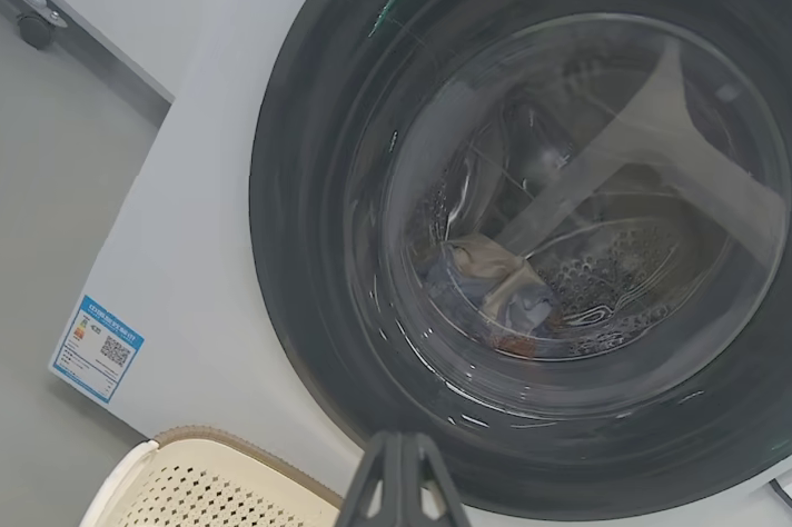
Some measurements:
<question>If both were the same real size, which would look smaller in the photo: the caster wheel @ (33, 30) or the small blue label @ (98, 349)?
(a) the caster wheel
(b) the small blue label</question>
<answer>(a)</answer>
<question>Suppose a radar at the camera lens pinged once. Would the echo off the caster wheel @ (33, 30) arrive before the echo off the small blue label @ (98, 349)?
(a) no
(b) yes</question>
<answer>(a)</answer>
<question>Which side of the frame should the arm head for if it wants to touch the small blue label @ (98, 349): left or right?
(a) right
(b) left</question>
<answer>(b)</answer>
